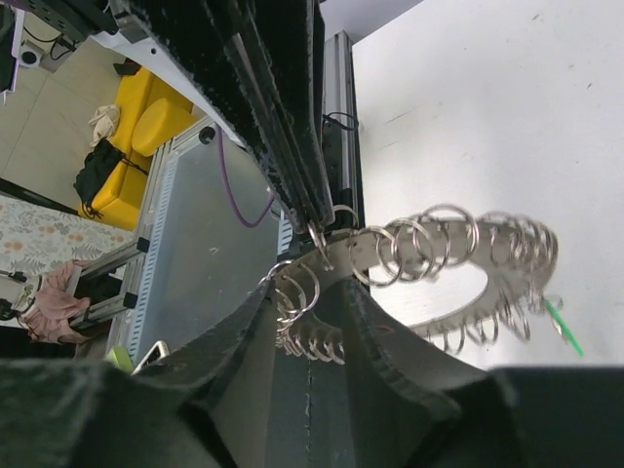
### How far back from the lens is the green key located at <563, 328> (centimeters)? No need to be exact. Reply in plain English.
From where the picture was taken, the green key located at <563, 328> is about 35 cm away.

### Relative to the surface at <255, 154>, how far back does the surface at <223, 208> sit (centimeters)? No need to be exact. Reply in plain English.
The range offset of the surface at <223, 208> beyond the surface at <255, 154> is 64 cm.

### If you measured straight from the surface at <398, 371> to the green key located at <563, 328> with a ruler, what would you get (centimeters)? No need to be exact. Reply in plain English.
The 3D distance between the surface at <398, 371> and the green key located at <563, 328> comes to 34 cm.

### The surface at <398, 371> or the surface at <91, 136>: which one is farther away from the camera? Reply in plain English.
Comparing how far the surface at <398, 371> and the surface at <91, 136> are from the camera, the farther is the surface at <91, 136>.

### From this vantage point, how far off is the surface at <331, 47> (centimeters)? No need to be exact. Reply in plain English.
The distance between the lens and the surface at <331, 47> is 75 cm.

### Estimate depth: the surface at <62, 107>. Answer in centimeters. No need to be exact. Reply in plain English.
In this image, the depth of the surface at <62, 107> is roughly 263 cm.

